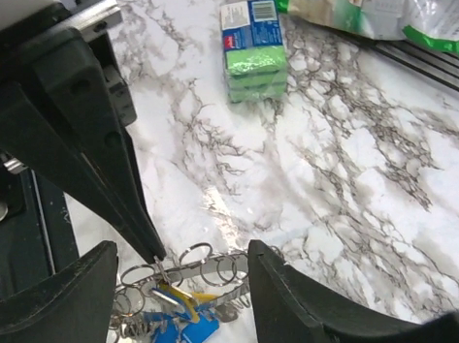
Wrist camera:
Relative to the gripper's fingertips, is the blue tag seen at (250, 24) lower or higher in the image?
higher
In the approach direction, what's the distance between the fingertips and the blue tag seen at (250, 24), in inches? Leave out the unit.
15.8
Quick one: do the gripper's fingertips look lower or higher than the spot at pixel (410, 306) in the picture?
higher
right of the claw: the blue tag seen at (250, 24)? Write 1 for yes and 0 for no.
1
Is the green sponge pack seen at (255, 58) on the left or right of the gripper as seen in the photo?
right
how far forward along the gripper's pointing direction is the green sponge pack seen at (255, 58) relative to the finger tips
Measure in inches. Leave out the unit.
13.6
